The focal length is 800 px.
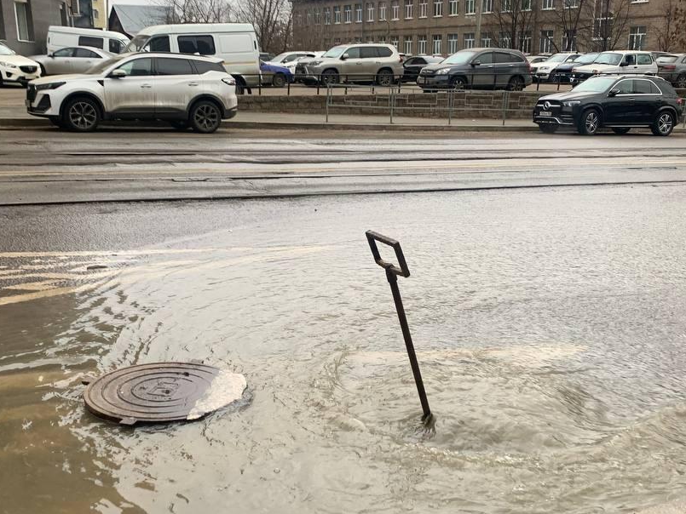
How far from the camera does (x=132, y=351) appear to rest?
4720mm

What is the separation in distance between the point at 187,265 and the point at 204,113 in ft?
43.1

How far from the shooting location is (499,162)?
1566 cm

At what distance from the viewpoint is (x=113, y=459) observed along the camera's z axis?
11.4 ft

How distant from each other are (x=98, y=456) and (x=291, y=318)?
2075 mm

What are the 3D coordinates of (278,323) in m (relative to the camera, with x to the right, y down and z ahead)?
(-0.43, 0.44, 5.28)

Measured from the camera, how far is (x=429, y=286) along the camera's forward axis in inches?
251

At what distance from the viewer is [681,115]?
97.1ft

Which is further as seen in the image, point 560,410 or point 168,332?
point 168,332

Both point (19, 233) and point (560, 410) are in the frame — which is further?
point (19, 233)

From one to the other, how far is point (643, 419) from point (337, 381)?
162 cm

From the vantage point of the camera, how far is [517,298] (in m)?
6.11

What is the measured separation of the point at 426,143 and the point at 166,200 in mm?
11171

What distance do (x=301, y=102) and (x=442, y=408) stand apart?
23802 mm

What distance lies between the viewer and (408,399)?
4.12m

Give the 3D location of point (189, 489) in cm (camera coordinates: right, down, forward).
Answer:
(-63, 96, 326)

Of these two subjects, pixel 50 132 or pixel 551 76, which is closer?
pixel 50 132

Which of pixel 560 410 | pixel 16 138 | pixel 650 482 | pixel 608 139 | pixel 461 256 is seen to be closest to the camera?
pixel 650 482

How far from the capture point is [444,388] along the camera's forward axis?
427cm

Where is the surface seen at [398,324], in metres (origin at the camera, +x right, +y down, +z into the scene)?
(0.37, 0.46, 5.34)

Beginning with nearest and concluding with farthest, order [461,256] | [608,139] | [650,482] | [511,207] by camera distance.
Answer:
[650,482] → [461,256] → [511,207] → [608,139]

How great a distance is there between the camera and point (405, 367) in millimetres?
4568

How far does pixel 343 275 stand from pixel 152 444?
311cm
